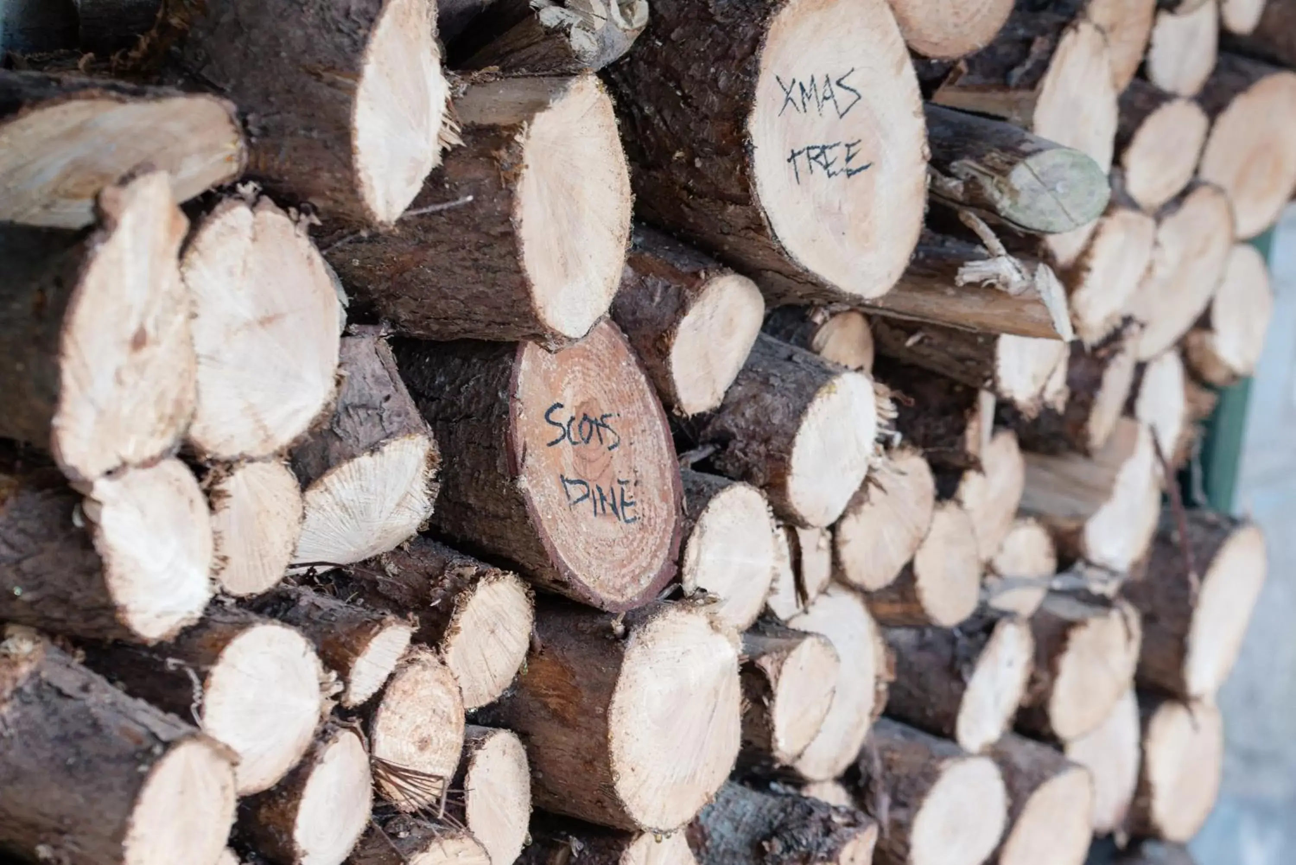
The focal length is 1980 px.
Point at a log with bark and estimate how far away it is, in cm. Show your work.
Position in the image: (506, 221)
Edges: (397, 327), (614, 117)
Span in pixels = sqrt((614 - 397)^2 + (327 - 117)^2) = 302 px
Real span ≈ 16.0 cm
Distance from the camera = focal length * real span / span in pixels = 1980 * 16.0 / 302 = 104.9 cm
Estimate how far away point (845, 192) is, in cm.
120.9
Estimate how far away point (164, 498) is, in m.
0.95
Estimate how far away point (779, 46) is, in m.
1.13
